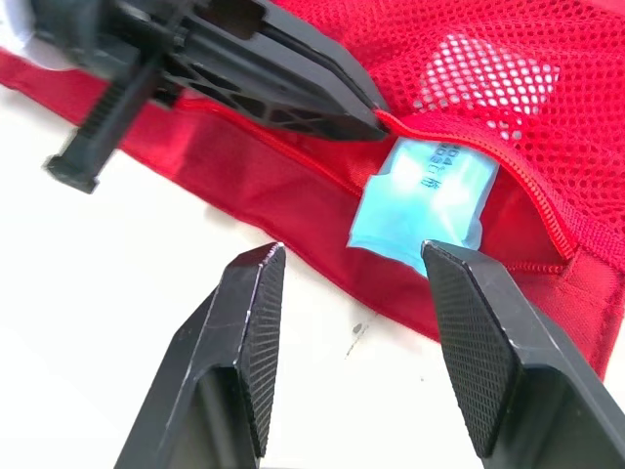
The surface at (x=354, y=198) and the surface at (x=205, y=209) are 7.3 centimetres apart.
As for the surface at (x=113, y=45) and the surface at (x=354, y=198), the farther away is the surface at (x=354, y=198).
The depth of the surface at (x=170, y=197) is 18.9 centimetres.
Between the surface at (x=170, y=197) and the surface at (x=88, y=43), the distance is 8.7 centimetres.
